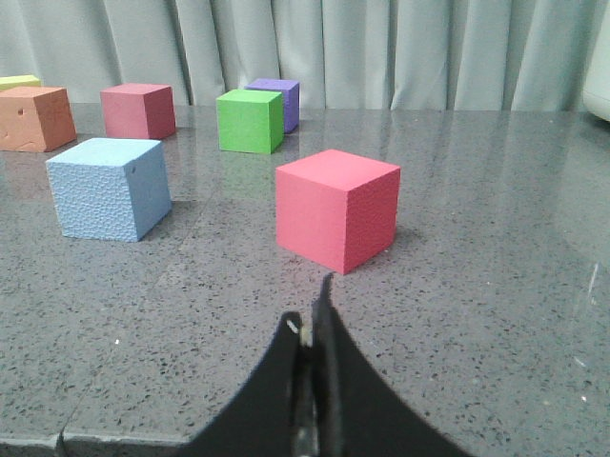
What's the depth of point column 93, row 359 in this frame in millimetres? Answer in a sentence.
=> The camera sees point column 93, row 359 at a depth of 235 millimetres.
How far is point column 93, row 359 away from the red cube located at column 336, row 209 in millimetres? Answer in a sentence.
=> In the real scene, point column 93, row 359 and the red cube located at column 336, row 209 are separated by 155 millimetres, point to point.
Estimate how far from the lens point column 377, row 349 is. Answer in millimetres. Answer in a sentence.
=> The z-distance from the camera to point column 377, row 349 is 241 millimetres.
Do you think the red cube located at column 336, row 209 or point column 124, row 347 is closer to the camera? Answer in a sentence.
=> In the depth comparison of the red cube located at column 336, row 209 and point column 124, row 347, the closer one is point column 124, row 347.
How far would I have to move to get from point column 124, row 347 to point column 518, row 393 in a straight line in millimetres? Answer in a sentence.
=> The direct distance between point column 124, row 347 and point column 518, row 393 works out to 192 millimetres.
